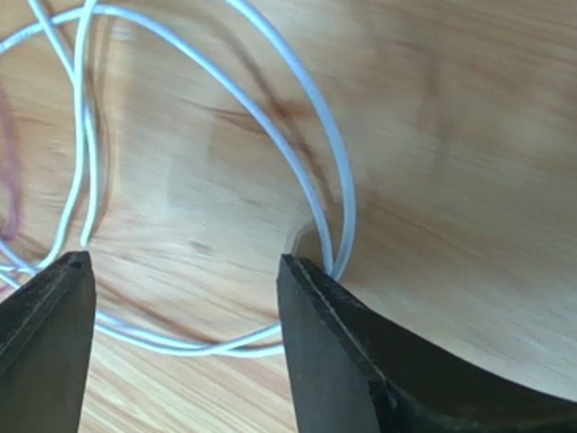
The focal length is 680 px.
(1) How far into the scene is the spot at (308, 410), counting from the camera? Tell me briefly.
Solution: The camera is 12.9 centimeters from the spot at (308, 410).
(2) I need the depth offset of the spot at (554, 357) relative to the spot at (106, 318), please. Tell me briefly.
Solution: Approximately -6.6 centimeters.
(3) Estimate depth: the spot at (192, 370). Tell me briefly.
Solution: About 19.6 centimeters.
